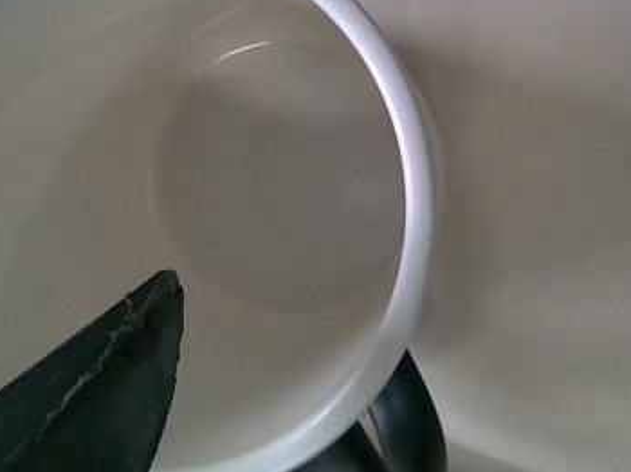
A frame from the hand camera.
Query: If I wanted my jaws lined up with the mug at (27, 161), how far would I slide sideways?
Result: 8.7 cm to the left
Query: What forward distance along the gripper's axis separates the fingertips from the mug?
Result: 4.4 cm
